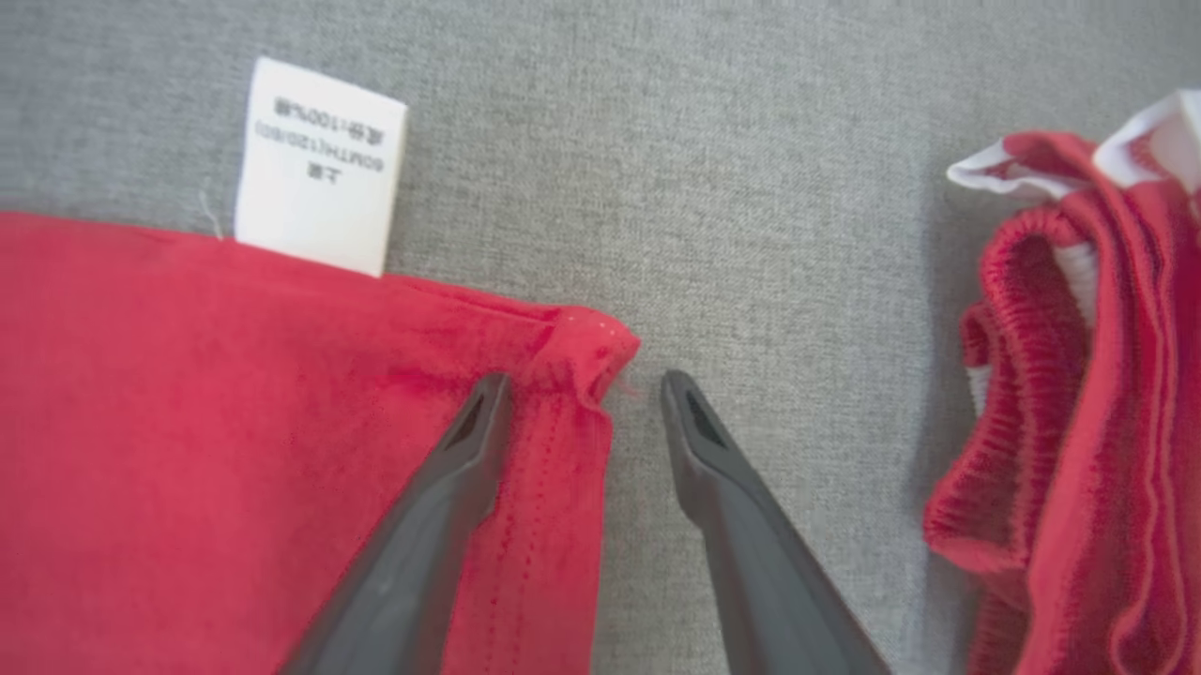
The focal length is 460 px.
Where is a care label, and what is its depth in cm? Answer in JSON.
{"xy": [323, 157], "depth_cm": 8.8}
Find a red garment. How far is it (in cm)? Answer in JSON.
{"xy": [235, 381], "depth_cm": 9.2}
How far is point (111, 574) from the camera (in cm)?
8.6
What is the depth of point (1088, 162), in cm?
8.7
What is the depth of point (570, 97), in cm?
10.4
